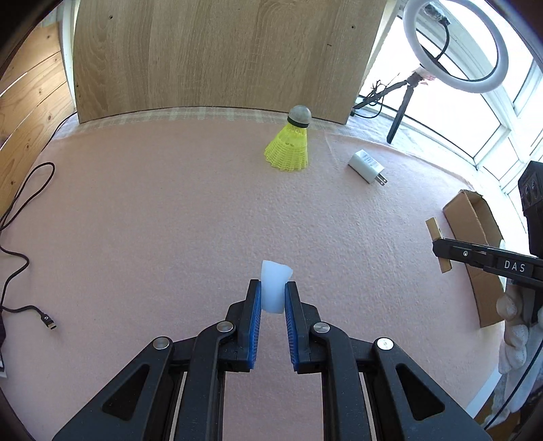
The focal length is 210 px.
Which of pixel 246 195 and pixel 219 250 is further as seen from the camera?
pixel 246 195

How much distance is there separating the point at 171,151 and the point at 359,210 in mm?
239

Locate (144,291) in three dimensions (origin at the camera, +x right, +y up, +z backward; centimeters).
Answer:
(-10.3, -4.9, -14.0)

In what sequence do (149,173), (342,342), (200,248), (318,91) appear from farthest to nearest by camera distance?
(318,91)
(149,173)
(200,248)
(342,342)

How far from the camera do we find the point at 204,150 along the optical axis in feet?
0.758

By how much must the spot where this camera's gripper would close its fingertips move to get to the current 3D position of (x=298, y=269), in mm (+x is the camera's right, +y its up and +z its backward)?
(23, 0, -52)

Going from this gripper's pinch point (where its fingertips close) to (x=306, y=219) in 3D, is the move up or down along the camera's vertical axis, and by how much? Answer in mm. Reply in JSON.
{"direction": "up", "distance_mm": 46}

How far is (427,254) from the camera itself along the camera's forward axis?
0.232m

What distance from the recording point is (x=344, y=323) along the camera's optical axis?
0.540 ft

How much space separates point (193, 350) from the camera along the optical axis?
0.060m

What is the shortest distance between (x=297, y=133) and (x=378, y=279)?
0.186 m

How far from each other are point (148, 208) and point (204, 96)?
21.4 centimetres

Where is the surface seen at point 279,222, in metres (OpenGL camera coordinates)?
(0.007, 0.008, -0.202)

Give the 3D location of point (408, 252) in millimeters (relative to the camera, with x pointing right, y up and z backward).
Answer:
(171, -28, -224)

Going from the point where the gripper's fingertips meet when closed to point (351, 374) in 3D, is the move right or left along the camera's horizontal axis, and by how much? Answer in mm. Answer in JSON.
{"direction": "right", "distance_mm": 24}

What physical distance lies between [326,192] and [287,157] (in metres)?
0.062

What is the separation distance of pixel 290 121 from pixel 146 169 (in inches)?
6.76

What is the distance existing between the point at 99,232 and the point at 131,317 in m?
0.089

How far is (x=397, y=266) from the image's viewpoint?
0.209 m

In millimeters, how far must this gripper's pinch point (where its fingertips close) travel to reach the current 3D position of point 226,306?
48

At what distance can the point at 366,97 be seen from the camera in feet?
1.245

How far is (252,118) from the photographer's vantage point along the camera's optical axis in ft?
0.963

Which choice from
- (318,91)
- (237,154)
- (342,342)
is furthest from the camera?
(318,91)

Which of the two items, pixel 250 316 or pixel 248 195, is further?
pixel 248 195

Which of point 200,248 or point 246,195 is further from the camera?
point 246,195

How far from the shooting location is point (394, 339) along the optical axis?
164 millimetres

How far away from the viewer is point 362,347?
0.066m
